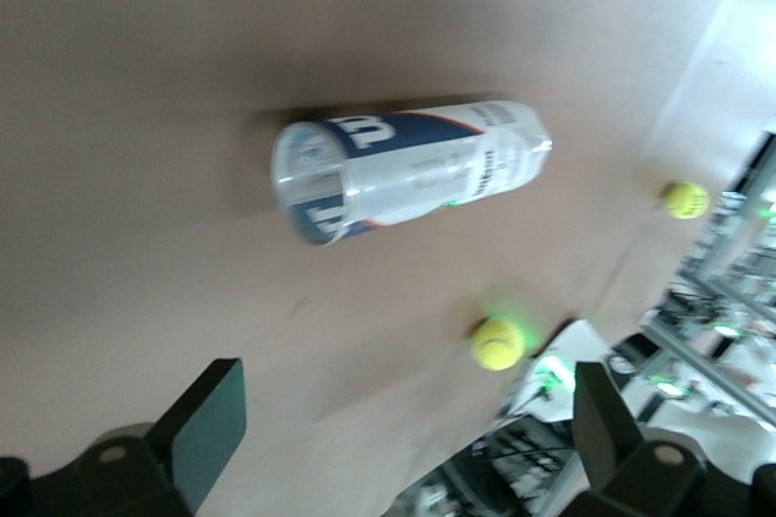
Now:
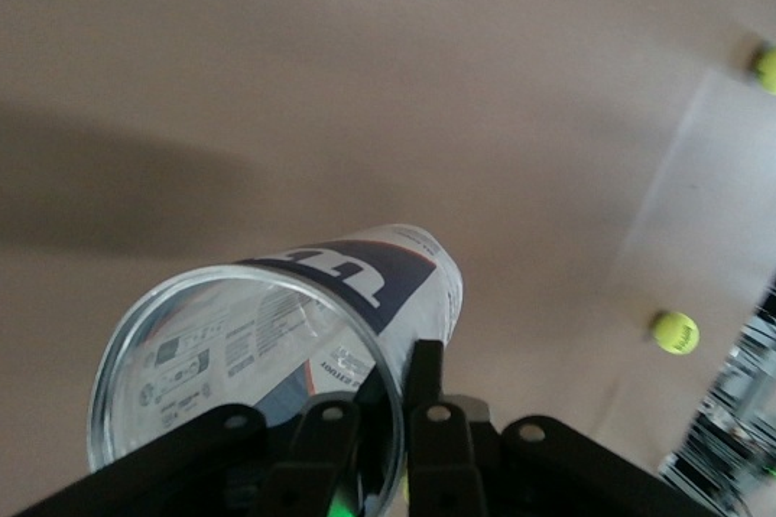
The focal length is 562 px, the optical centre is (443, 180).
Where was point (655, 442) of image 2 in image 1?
[643, 299]
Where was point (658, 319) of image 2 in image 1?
[669, 190]
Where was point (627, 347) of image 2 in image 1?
[643, 215]
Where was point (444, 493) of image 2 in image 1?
on the gripper
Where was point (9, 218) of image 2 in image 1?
[213, 97]
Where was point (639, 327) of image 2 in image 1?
[654, 197]
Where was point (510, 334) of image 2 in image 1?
[566, 205]
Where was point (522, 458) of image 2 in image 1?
on the gripper
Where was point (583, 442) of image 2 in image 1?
on the gripper
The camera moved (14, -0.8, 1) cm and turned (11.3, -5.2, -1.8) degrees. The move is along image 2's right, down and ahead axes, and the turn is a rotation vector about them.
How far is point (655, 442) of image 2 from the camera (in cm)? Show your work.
Same point in image 1: (643, 299)
Lens distortion: small
Without the rotation = (643, 299) rotated by (-11.3, 5.2, 1.8) degrees = (713, 437)
Parallax in x = 713 - 655 = 58 px
Pixels from centre = 713 - 443 = 270 px
Depth = (focal length · move right - pixels from centre · move ahead) / parallax = (562 · 14 - 270 · 1) / 58 = (7868 - 270) / 58 = 7598 / 58 = 131.0 cm
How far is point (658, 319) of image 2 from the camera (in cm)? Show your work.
Same point in image 1: (669, 190)
Lens distortion: small
Without the rotation = (669, 190) rotated by (-11.3, 5.2, 1.8) degrees = (735, 314)
Parallax in x = 735 - 658 = 77 px
Pixels from centre = 735 - 443 = 292 px
Depth = (focal length · move right - pixels from centre · move ahead) / parallax = (562 · 14 - 292 · 1) / 77 = (7868 - 292) / 77 = 7576 / 77 = 98.4 cm
